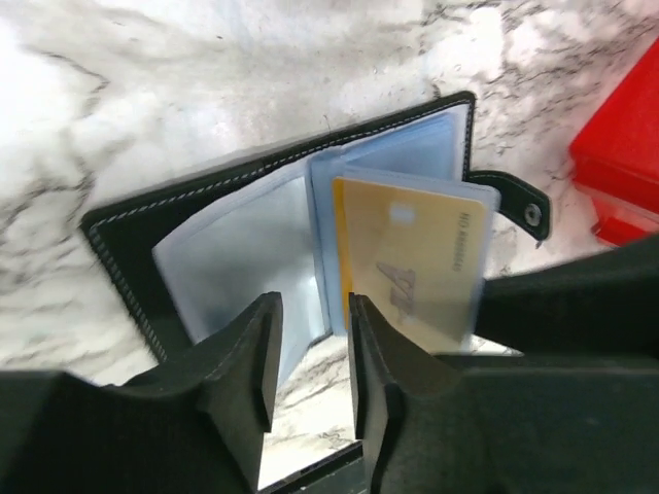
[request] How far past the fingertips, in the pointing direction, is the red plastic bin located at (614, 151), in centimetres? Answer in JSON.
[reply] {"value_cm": 10.0}
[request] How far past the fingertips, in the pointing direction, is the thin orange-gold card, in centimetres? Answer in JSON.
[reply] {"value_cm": 1.5}
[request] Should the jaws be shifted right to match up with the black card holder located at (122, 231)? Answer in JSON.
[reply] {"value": false}
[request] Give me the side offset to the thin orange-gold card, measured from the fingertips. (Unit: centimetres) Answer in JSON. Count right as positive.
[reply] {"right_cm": 3.5}
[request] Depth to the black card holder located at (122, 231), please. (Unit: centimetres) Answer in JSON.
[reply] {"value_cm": 12.2}
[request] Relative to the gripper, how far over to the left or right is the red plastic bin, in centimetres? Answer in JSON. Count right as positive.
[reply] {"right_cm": 16.0}
